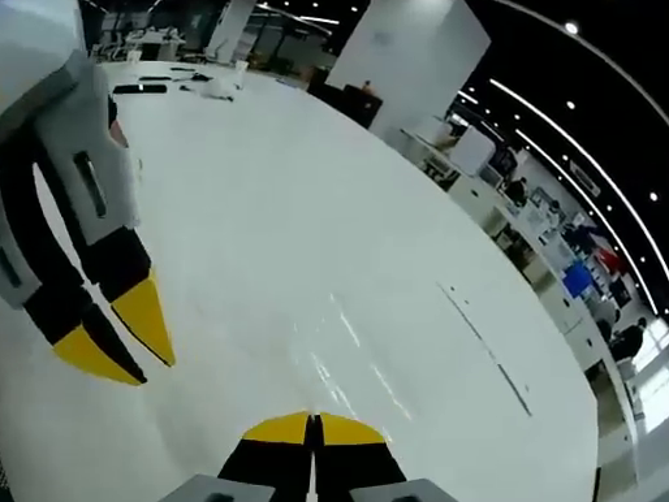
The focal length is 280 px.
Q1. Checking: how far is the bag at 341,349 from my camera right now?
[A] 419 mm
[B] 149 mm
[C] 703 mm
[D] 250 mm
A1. D

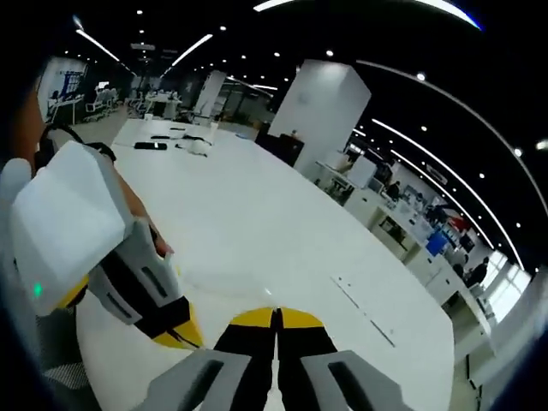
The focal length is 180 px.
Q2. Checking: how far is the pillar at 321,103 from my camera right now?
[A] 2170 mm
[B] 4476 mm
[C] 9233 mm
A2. A

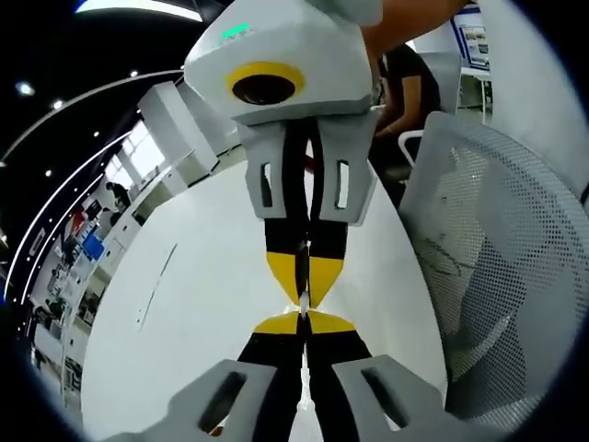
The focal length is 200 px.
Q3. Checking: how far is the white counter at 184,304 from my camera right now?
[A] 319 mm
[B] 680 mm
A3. A

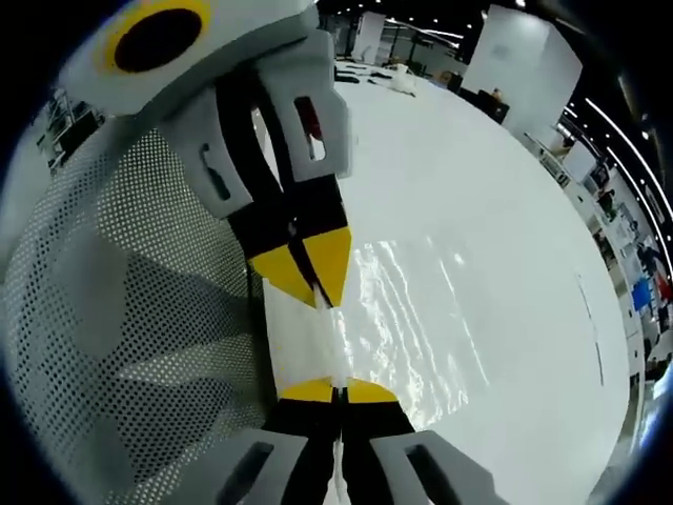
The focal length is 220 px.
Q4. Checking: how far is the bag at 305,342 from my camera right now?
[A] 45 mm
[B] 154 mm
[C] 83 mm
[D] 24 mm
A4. B

